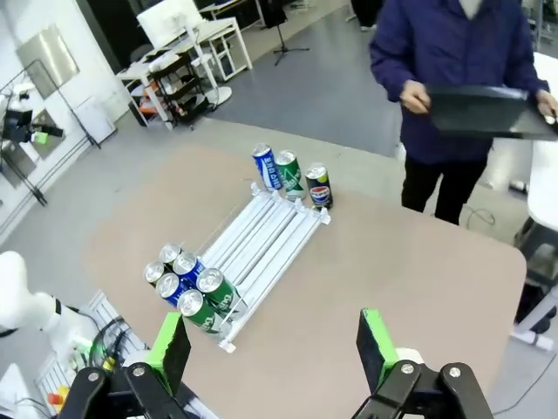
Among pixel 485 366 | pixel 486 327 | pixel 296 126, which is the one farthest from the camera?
pixel 296 126

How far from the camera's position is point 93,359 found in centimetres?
80.1

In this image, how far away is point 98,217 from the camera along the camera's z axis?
2500 millimetres

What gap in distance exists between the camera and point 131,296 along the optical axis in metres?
0.768

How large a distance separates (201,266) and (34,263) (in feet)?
9.613

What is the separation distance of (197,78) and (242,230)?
2.491 m

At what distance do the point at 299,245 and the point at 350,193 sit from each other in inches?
7.44

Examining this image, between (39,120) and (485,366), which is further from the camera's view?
(39,120)

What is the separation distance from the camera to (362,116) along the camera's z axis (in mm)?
2375

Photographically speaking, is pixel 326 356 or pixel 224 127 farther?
pixel 224 127

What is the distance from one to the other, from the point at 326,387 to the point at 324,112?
2.375 metres

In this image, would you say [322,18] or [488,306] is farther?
[322,18]

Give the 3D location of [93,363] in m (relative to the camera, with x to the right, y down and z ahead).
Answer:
(-0.571, 0.443, 0.786)

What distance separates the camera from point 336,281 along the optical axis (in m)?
0.638

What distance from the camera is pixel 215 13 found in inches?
145.31

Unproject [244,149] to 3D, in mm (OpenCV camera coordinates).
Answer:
(-282, -550, 2486)

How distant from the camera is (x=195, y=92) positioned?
315.0 centimetres

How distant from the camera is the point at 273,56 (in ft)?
11.952

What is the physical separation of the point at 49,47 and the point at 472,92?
4.061 meters

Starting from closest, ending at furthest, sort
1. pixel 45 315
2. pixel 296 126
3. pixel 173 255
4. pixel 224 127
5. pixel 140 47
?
pixel 173 255, pixel 45 315, pixel 296 126, pixel 224 127, pixel 140 47

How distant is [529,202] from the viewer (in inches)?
23.91

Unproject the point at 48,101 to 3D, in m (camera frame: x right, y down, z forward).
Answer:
(-2.742, -1.384, 2.866)

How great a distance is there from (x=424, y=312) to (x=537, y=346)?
1.159 metres
